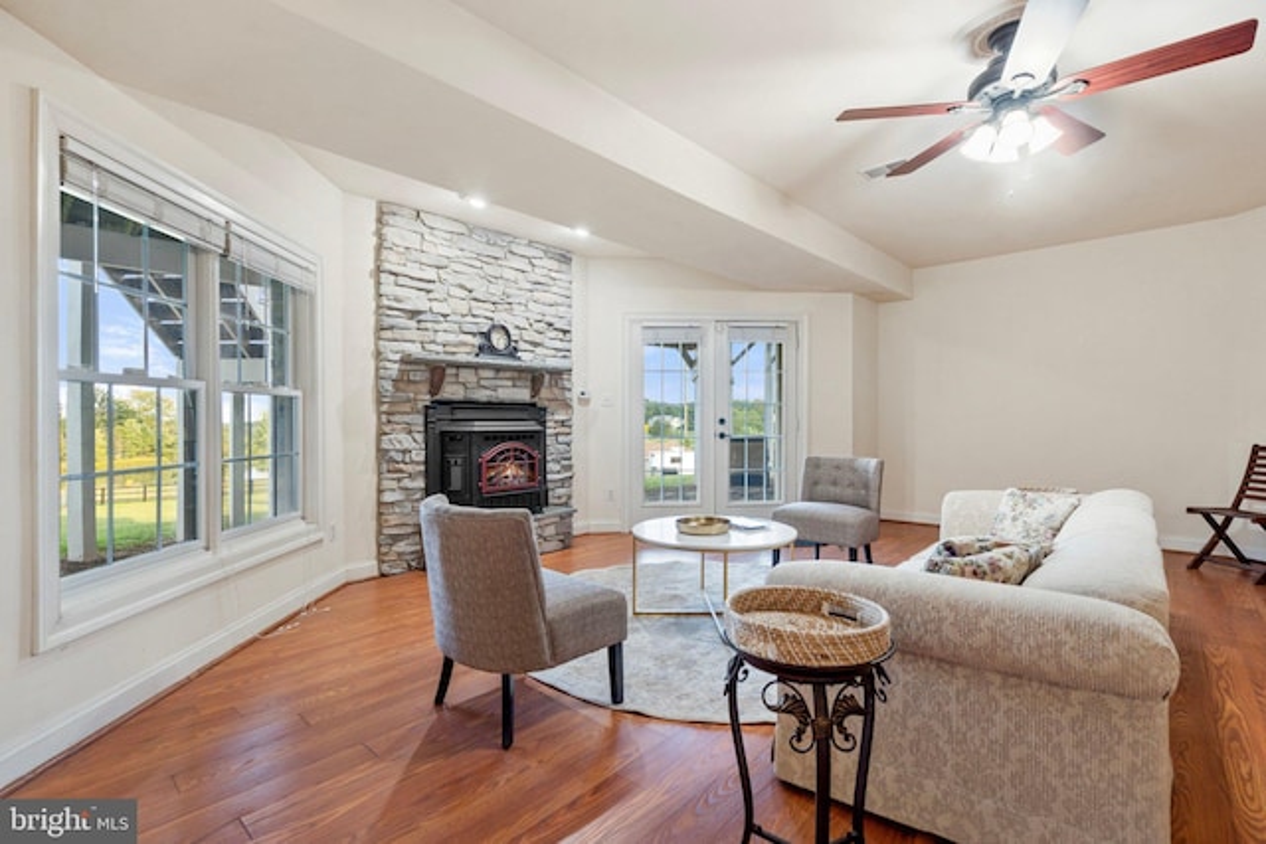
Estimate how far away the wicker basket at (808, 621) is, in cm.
139.8
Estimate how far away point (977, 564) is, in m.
1.867
